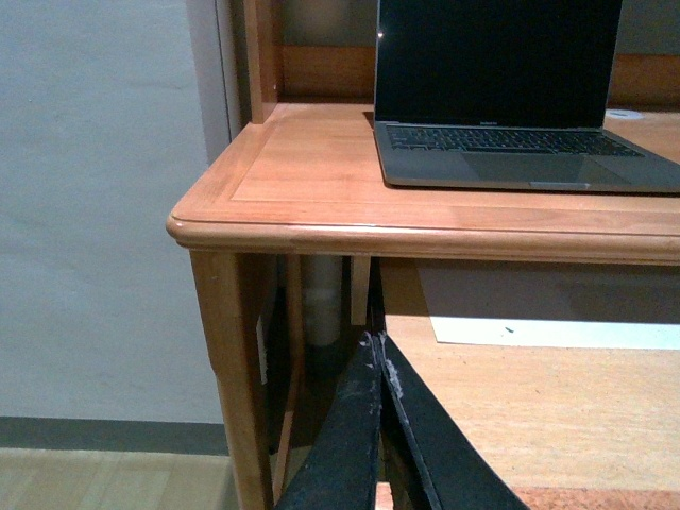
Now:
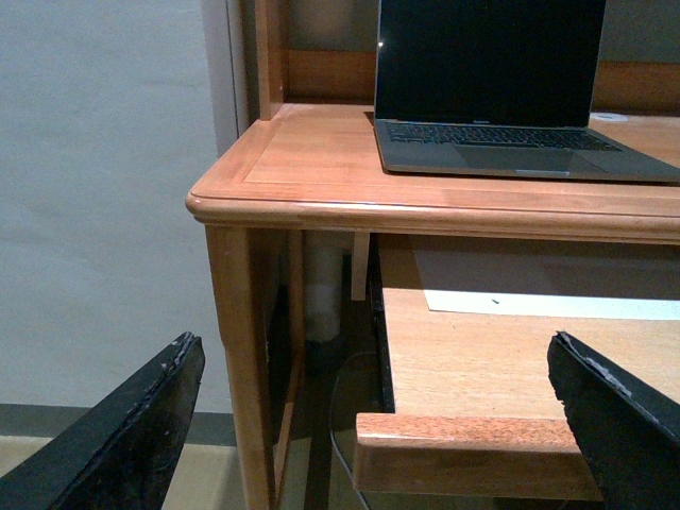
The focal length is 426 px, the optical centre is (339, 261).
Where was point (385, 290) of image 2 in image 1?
[388, 318]
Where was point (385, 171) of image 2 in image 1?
[386, 184]
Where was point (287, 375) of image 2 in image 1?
[287, 381]
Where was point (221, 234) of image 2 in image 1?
[207, 258]
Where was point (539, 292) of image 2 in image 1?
[556, 318]
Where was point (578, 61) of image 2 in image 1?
[593, 56]
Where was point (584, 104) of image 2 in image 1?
[599, 103]
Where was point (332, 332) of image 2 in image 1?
[332, 335]
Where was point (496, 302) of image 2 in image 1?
[511, 330]
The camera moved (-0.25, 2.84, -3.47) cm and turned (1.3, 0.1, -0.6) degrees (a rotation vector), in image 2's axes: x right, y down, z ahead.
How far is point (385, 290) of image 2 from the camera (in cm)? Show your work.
Same point in image 1: (388, 318)
Lens distortion: small
Without the rotation = (388, 318) rotated by (-1.3, -0.1, 0.6) degrees = (387, 328)
Disparity in y = 328 - 290 = 38 px
Pixels from centre = 328 - 261 = 67 px
Depth = (focal length * move down - pixels from centre * move ahead) / disparity = (426 * 2.84 - 67 * (-3.47)) / 38 = (1209.84 - (-232.49)) / 38 = 1442.33 / 38 = 38.0 cm
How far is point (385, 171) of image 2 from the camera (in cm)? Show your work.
Same point in image 1: (386, 184)
Lens distortion: small
Without the rotation = (386, 184) rotated by (-1.3, -0.1, 0.6) degrees = (386, 194)
Disparity in y = 194 - 171 = 23 px
Pixels from centre = 194 - 261 = -67 px
Depth = (focal length * move down - pixels from centre * move ahead) / disparity = (426 * 2.84 - (-67) * (-3.47)) / 23 = (1209.84 - 232.49) / 23 = 977.35 / 23 = 42.5 cm
